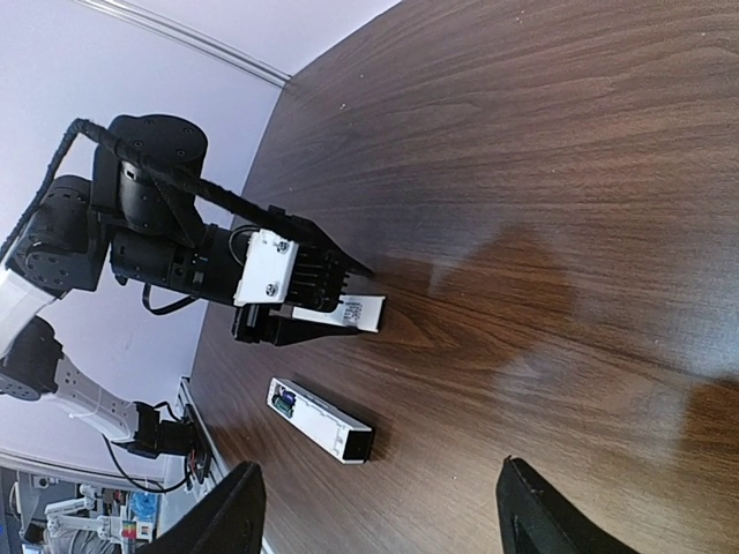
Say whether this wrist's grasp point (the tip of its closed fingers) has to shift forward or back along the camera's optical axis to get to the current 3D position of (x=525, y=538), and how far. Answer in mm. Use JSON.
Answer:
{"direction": "back", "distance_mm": 18}

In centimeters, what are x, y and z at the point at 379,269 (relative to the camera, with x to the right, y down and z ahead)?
(0.3, -0.4, 33.1)

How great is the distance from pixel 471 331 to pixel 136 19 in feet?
2.995

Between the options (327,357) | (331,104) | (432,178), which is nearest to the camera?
(432,178)

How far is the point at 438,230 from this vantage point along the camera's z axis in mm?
287

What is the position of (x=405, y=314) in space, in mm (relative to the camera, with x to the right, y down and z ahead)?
(23, 30, 290)

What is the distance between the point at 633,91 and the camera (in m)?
0.182

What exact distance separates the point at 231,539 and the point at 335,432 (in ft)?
0.722

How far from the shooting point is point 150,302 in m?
0.735

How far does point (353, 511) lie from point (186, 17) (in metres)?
0.905

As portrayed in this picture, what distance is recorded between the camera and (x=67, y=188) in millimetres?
219

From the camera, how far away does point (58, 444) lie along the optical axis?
0.614m

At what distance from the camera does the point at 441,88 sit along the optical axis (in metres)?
0.333

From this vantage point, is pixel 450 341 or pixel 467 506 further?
pixel 450 341

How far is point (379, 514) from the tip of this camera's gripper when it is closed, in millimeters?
200

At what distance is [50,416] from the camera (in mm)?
606

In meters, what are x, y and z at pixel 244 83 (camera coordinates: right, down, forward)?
(-0.305, -0.444, 0.805)

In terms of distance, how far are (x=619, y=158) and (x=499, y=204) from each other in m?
0.087

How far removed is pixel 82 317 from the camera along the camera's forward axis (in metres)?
0.651

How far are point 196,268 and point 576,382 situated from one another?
0.815 feet

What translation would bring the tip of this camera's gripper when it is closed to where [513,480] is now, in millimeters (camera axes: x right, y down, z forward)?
(32, -4, -9)

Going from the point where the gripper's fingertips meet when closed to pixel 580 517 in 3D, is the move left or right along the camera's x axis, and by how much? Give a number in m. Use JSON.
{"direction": "right", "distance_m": 0.039}

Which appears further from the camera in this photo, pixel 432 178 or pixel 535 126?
pixel 432 178

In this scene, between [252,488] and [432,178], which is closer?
[252,488]

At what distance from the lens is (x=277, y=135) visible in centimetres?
69.7

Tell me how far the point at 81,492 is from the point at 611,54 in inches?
67.70

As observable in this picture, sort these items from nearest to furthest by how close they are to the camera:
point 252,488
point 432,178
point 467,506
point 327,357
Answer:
point 252,488
point 467,506
point 432,178
point 327,357
